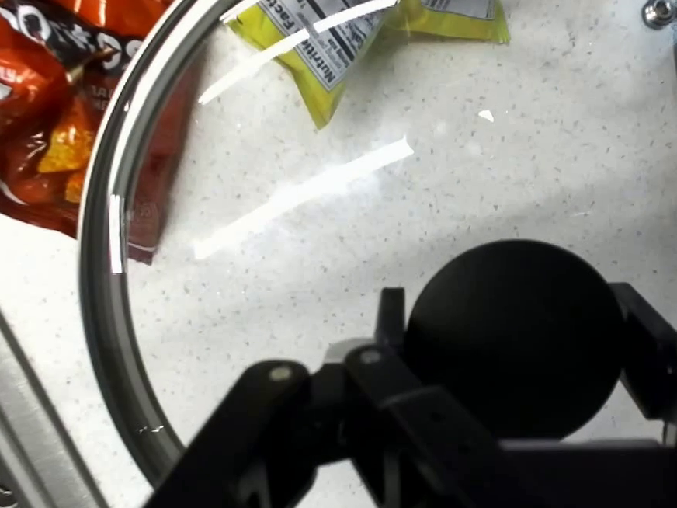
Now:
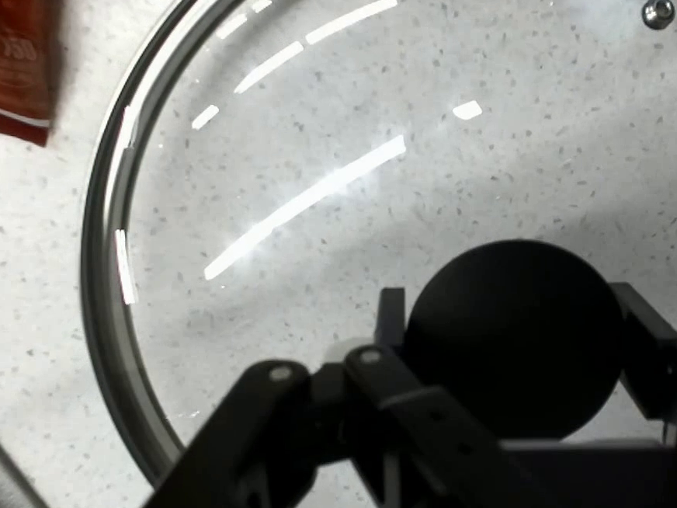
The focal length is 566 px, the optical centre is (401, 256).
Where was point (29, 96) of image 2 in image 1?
[148, 235]
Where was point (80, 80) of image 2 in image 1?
[180, 222]
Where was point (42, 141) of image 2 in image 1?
[150, 261]
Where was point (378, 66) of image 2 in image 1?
[382, 237]
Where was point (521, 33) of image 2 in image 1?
[480, 227]
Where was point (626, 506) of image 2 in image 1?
on the gripper
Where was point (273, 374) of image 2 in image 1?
on the gripper
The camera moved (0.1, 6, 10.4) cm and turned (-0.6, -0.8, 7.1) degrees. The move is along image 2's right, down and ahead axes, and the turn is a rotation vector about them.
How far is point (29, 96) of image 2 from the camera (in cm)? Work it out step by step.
Same point in image 1: (148, 235)
Lens distortion: small
With the camera's turn undone = (148, 235) rotated by (0.6, 0.8, -7.1) degrees = (156, 260)
Disparity in y = 260 − 96 = 164 px
Pixels from centre = 260 − 256 = 4 px
Depth = (focal length × move down − pixels from centre × move ahead) ÷ disparity = (566 × 6 − 4 × 10.4) ÷ 164 = (3396 − 41.6) ÷ 164 = 3354.4 ÷ 164 = 20.5 cm
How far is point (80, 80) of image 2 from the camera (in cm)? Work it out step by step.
Same point in image 1: (180, 222)
Lens distortion: small
With the camera's turn undone = (180, 222) rotated by (0.6, 0.8, -7.1) degrees = (186, 243)
Disparity in y = 243 − 80 = 163 px
Pixels from centre = 243 − 256 = -13 px
Depth = (focal length × move down − pixels from centre × move ahead) ÷ disparity = (566 × 6 − (-13) × 10.4) ÷ 163 = (3396 − (-135.2)) ÷ 163 = 3531.2 ÷ 163 = 21.7 cm
